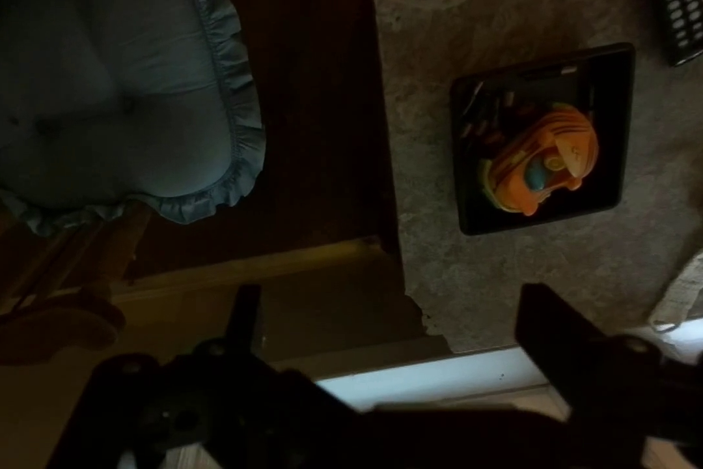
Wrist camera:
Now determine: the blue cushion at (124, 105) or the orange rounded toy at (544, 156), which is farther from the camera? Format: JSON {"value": "blue cushion"}
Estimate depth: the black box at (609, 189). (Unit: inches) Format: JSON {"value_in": 21}
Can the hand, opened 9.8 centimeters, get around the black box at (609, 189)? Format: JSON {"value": false}
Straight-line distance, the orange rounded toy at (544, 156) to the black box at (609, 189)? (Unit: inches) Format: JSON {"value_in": 4}
